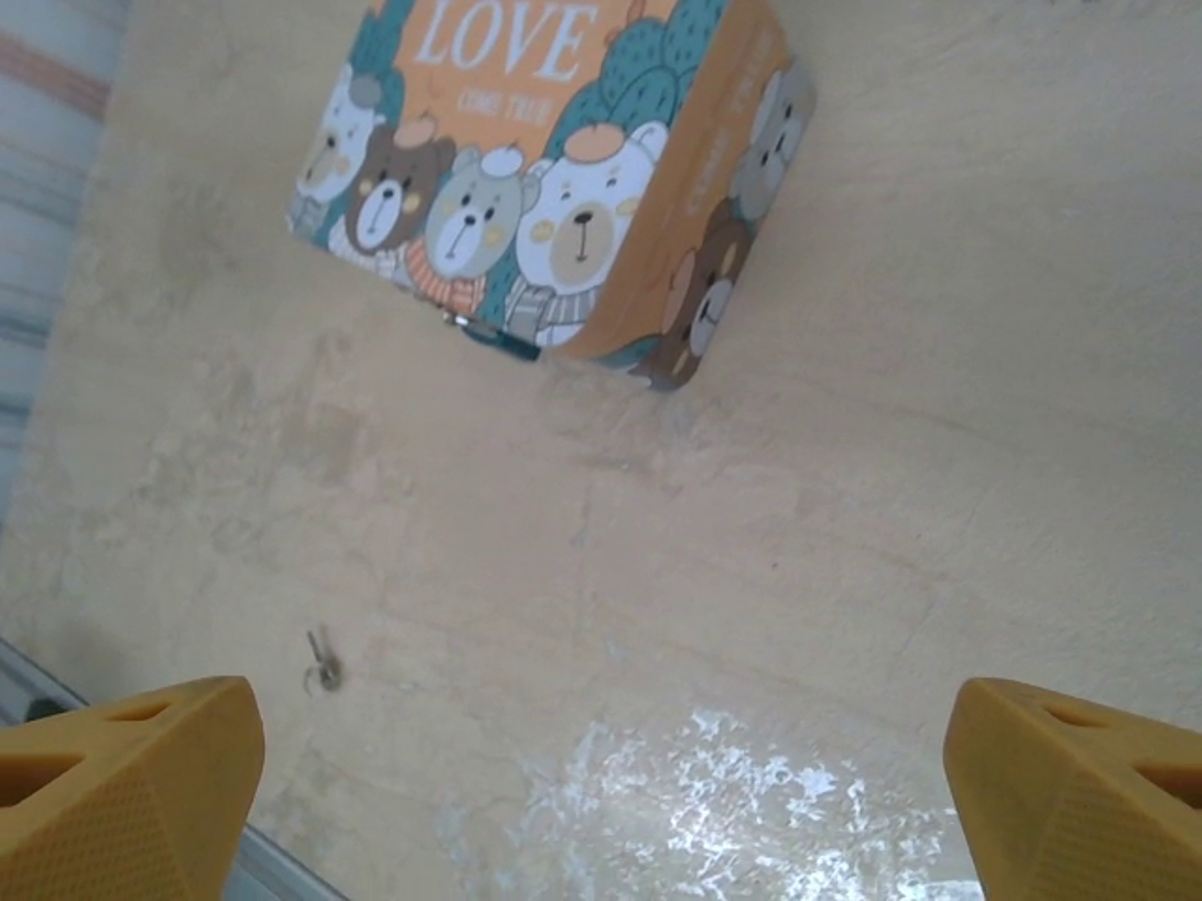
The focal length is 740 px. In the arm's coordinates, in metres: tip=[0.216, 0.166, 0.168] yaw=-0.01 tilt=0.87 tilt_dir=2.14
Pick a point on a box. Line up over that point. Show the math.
Box: pixel (560, 169)
Where the gripper would land: (892, 667)
Error right in the image ≈ -0.065 m
Error up in the image ≈ 0.149 m
Image right, in the arm's axes = (cos(yaw), sin(yaw)) = (cos(-0.01), sin(-0.01)) = (1.000, -0.010)
Image up, in the arm's axes = (-sin(yaw), cos(yaw)) = (0.010, 1.000)
Move = error right × image right + error up × image up = -0.065 × (1.000, -0.010) + 0.149 × (0.010, 1.000) = (-0.064, 0.150) m
New position = tip + move = (0.216, 0.166) + (-0.064, 0.150) = (0.152, 0.316) m
Length of the move = √((-0.064)² + 0.150²) = 0.163 m
Lined up already (within 0.02 m)? 0.163 ≥ 0.02, so no
